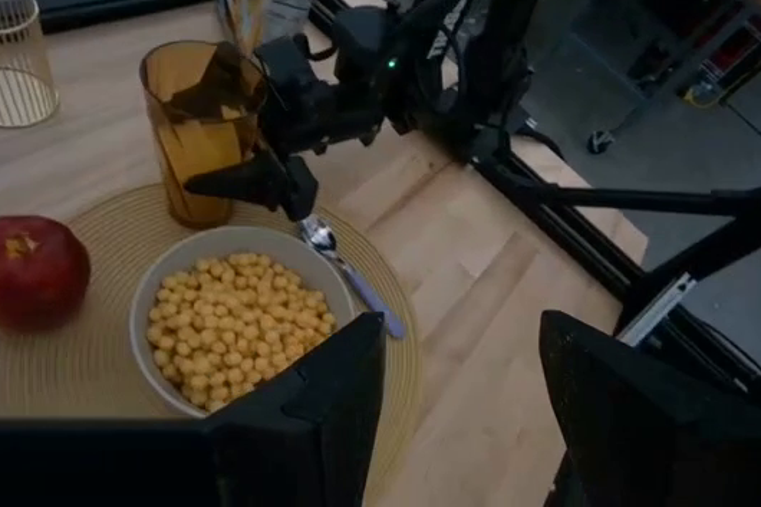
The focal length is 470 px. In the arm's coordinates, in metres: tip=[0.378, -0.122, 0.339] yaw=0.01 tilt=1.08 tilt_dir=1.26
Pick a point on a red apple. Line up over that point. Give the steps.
Red apple: pixel (26, 256)
Spot straight below the gripper: below the picture
Error right in the picture ≈ -0.169 m
Error up in the picture ≈ 0.134 m
Picture right, in the arm's axes = (cos(yaw), sin(yaw)) = (cos(0.01), sin(0.01)) = (1.000, 0.010)
Picture up, in the arm's axes = (-sin(yaw), cos(yaw)) = (-0.010, 1.000)
Move = error right * picture right + error up * picture up = -0.169 * (1.000, 0.010) + 0.134 * (-0.010, 1.000) = (-0.170, 0.132) m
Target = tip + move = (0.378, -0.122) + (-0.170, 0.132) = (0.208, 0.010) m
Length of the move = sqrt((-0.170)^2 + 0.132^2) = 0.215 m
Lined up before moving (within 0.02 m)? 0.215 >= 0.02, so no
